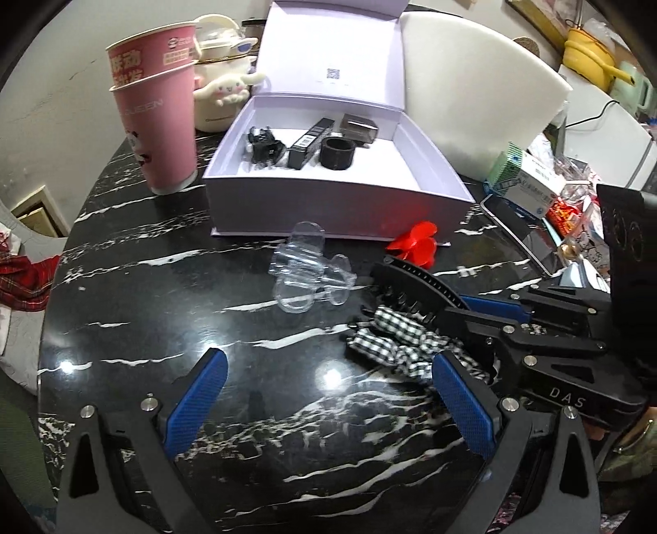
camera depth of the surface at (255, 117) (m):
0.296
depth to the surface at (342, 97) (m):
0.289
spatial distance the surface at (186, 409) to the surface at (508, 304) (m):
0.178
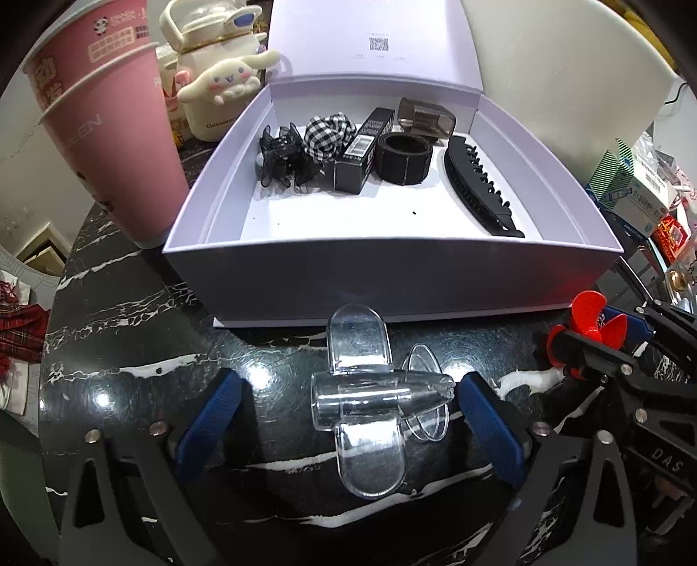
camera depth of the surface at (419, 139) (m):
0.172
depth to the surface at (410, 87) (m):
0.198
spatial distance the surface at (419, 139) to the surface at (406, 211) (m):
0.065
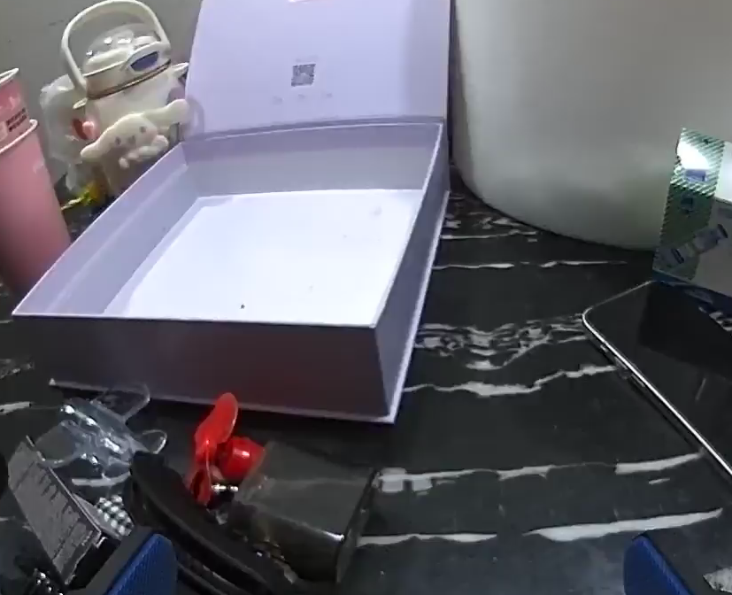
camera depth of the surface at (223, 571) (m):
0.152
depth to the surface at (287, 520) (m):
0.178
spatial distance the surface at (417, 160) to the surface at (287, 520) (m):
0.291
